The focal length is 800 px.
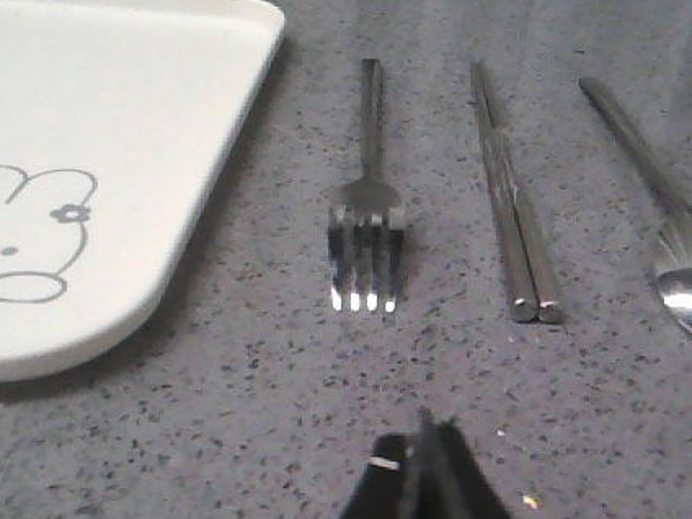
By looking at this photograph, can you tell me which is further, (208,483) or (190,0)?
(190,0)

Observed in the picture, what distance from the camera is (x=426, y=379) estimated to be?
19.9 cm

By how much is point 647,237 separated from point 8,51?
27.2cm

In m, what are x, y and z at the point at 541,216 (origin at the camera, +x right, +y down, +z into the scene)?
(0.065, -0.015, 0.265)

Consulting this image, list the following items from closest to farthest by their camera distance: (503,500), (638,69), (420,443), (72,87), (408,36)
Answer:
(420,443) < (503,500) < (72,87) < (638,69) < (408,36)

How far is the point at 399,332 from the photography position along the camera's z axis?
8.45 inches

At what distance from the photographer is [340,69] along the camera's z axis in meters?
0.364

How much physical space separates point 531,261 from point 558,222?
3.3 centimetres

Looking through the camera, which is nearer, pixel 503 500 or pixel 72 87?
pixel 503 500

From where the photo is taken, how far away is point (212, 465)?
0.581 feet

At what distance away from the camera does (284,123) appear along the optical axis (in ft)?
1.039

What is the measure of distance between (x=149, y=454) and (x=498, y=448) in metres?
0.078

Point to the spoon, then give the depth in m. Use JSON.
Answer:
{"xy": [691, 229], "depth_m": 0.255}

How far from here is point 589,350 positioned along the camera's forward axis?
21.0 centimetres

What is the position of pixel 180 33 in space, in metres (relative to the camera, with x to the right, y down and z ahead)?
(-0.076, -0.104, 0.381)

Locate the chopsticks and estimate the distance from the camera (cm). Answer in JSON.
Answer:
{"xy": [514, 209], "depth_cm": 26.1}

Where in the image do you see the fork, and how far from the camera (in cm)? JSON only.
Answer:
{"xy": [366, 217], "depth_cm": 24.2}

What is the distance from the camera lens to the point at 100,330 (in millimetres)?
190

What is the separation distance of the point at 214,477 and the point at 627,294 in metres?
0.129

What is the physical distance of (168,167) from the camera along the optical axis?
282 millimetres
